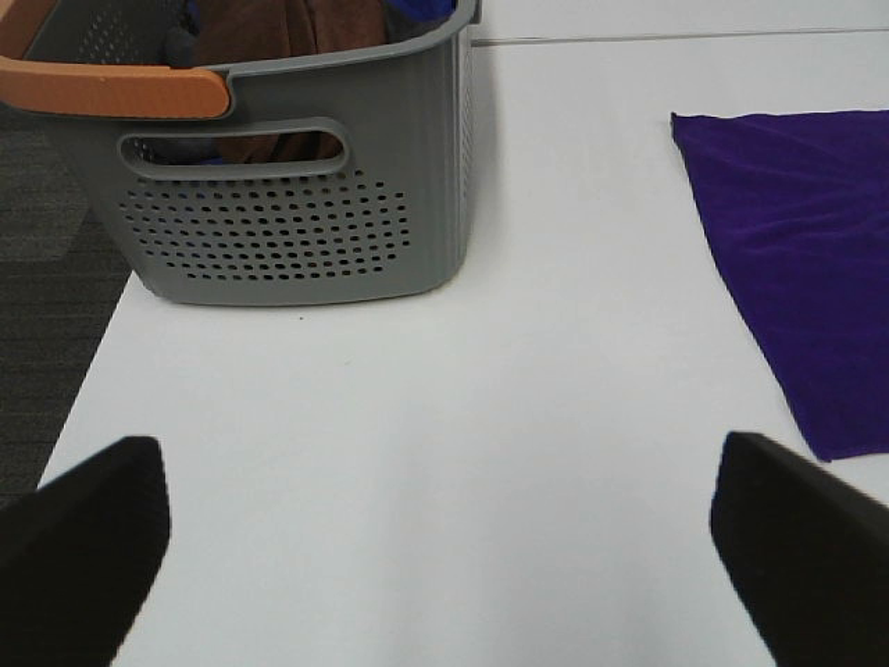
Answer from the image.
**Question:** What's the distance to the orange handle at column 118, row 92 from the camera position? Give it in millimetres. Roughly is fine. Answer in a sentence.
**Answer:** Its depth is about 336 mm.

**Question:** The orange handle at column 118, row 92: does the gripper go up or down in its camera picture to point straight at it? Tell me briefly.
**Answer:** Up.

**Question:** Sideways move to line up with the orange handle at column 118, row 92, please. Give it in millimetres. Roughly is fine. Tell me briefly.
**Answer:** Just about 153 mm left.

